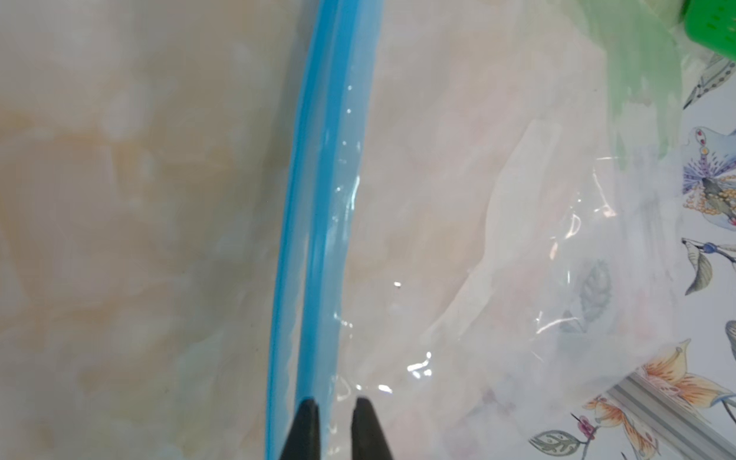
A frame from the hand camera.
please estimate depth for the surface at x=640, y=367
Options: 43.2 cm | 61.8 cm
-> 61.8 cm
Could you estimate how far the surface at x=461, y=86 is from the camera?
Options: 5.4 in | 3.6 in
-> 5.4 in
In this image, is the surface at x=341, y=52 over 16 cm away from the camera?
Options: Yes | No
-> No
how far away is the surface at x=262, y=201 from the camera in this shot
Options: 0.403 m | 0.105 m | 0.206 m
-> 0.105 m
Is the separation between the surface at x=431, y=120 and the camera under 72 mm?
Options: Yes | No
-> No
